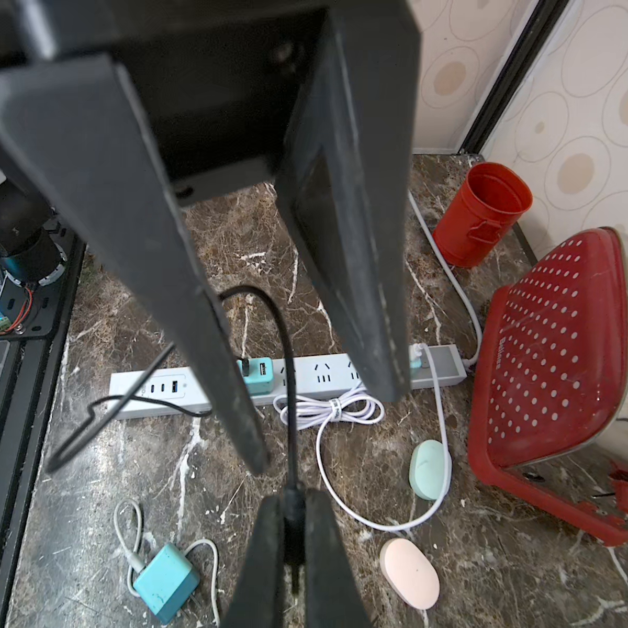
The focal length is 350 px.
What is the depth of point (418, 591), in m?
0.34
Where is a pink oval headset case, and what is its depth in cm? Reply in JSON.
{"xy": [411, 571], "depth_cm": 34.4}
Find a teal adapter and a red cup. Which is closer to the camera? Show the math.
Teal adapter: pixel (259, 375), depth ≈ 36.6 cm
Red cup: pixel (482, 214), depth ≈ 48.6 cm
Comparison: 36.6 < 48.6
Closer: teal adapter
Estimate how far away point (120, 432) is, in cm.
40.0
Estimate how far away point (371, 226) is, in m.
0.07
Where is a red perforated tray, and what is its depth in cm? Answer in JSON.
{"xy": [554, 354], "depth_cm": 34.0}
